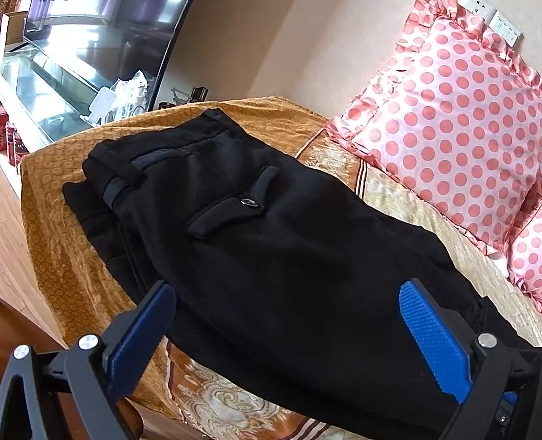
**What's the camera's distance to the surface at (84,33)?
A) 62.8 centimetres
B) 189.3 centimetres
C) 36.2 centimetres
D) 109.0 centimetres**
A

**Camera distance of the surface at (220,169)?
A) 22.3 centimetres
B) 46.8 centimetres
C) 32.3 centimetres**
A

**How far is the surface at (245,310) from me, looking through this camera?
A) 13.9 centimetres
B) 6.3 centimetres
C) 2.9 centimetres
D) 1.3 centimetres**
A

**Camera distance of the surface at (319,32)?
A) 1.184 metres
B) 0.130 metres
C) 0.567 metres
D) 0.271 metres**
C

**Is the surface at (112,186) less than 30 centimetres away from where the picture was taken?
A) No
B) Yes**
B

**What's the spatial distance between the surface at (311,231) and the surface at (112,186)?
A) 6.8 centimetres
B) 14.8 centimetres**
B

